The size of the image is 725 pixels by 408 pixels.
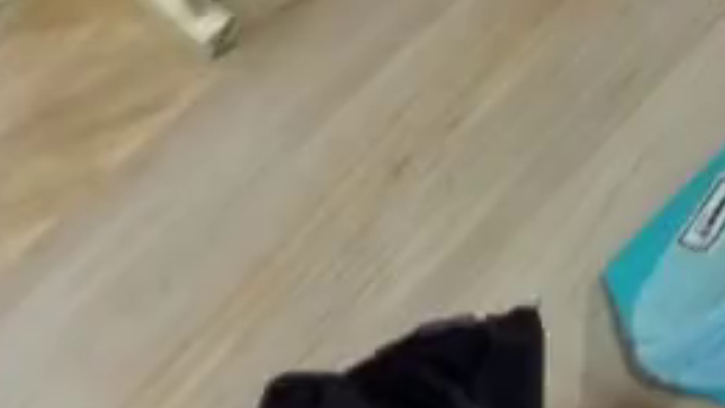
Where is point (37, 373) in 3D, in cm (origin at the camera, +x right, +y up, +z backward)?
(-11.8, -6.4, -40.0)

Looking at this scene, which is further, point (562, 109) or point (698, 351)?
point (562, 109)

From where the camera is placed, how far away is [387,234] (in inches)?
16.11

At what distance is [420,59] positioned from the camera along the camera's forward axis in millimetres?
437

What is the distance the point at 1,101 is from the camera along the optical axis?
0.444 m

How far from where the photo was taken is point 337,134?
0.427 metres

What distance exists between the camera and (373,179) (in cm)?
41.9

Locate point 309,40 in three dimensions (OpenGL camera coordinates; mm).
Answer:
(-21, 69, -444)

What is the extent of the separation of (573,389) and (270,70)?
183 millimetres

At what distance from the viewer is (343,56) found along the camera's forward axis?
17.31 inches

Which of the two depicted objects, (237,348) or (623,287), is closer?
(623,287)

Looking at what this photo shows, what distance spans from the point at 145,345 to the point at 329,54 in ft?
0.462

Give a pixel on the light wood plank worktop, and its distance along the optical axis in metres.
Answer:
(81, 278), 0.413 metres

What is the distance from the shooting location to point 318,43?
443 millimetres

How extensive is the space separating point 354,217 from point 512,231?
0.064 metres

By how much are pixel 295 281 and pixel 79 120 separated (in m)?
0.112

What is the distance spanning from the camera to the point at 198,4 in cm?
42.6

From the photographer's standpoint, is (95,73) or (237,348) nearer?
(237,348)
